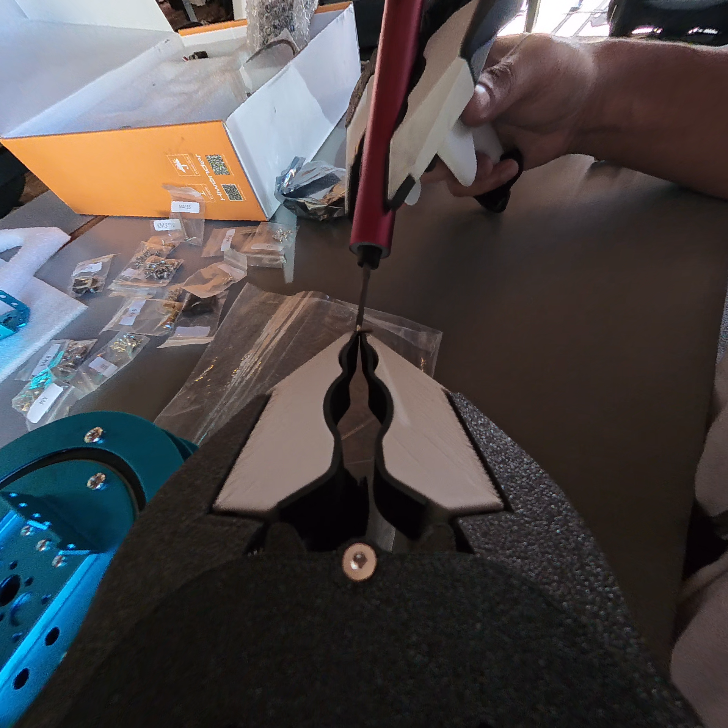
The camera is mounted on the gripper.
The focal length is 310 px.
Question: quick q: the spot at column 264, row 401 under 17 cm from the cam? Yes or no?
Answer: Yes

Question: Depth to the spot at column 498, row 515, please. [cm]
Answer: 6.3 cm

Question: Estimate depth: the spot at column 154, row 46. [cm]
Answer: 43.6 cm

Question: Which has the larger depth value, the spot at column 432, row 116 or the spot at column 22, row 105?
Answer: The spot at column 22, row 105

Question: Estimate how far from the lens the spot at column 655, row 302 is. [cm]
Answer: 19.9 cm

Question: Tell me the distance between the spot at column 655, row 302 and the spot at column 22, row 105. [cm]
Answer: 65.6 cm

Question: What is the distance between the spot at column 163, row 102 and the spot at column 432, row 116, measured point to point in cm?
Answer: 38.9 cm

